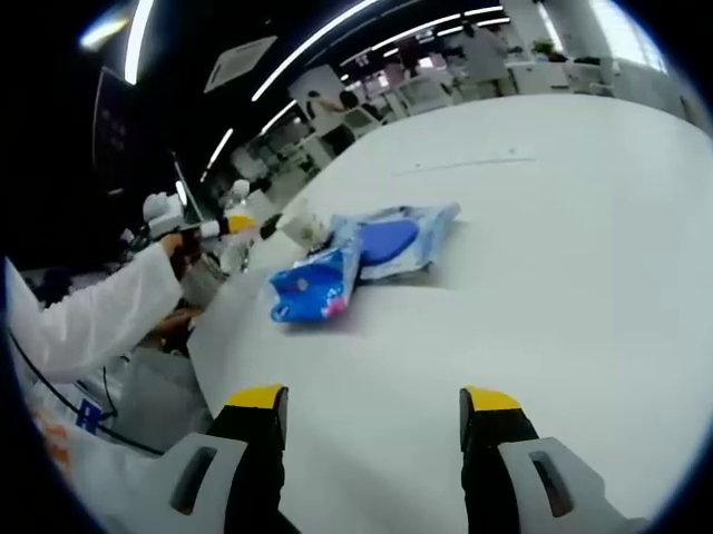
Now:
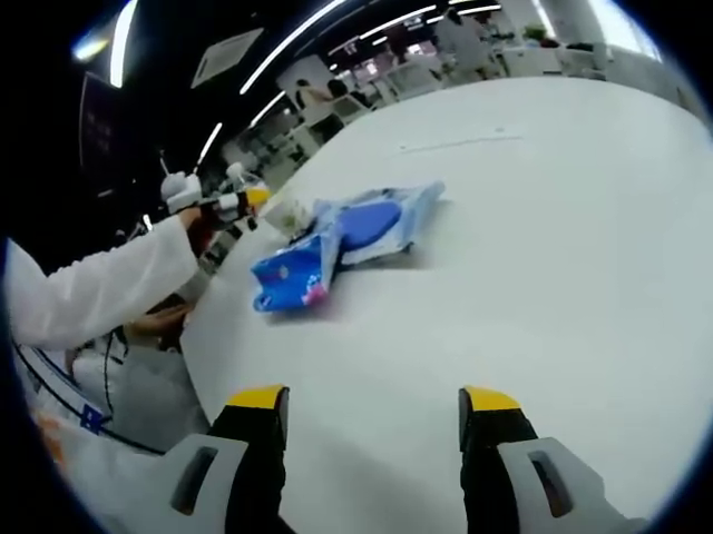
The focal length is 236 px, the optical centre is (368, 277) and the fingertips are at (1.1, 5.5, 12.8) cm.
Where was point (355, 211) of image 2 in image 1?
[374, 228]
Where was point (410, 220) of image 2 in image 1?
[428, 240]
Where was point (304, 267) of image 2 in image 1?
[323, 280]
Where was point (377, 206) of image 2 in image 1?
[394, 224]
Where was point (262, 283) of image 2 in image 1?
[280, 293]
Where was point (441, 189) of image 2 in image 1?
[457, 211]
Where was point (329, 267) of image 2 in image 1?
[350, 282]
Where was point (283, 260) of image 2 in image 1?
[302, 273]
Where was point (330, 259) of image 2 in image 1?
[351, 274]
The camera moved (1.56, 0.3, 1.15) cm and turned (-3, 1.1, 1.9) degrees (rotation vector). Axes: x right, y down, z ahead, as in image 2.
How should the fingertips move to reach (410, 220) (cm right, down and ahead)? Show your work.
Same point in image 1: (428, 240)
Lens distortion: too large to triangulate
Estimated depth ~ 22.7 cm
Right of the camera ~ 4.2 cm
Down from the camera ~ -5.7 cm
Offset = (right, down, depth) - fingertips = (4.2, -5.7, 22.7) - (1.1, 5.5, 12.8) = (3.1, -11.2, 9.9) cm
If I closed now, would that point be between the fingertips? no
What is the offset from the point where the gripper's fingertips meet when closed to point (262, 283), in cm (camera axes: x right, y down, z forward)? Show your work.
Same point in image 1: (280, 293)
Lens distortion: too large to triangulate
Estimated depth ~ 29.3 cm
Right of the camera ~ -14.1 cm
Down from the camera ~ 0.7 cm
Offset = (right, down, depth) - fingertips = (-14.1, 0.7, 29.3) - (1.1, 5.5, 12.8) = (-15.2, -4.8, 16.5) cm
If I closed now, would that point be between the fingertips? no
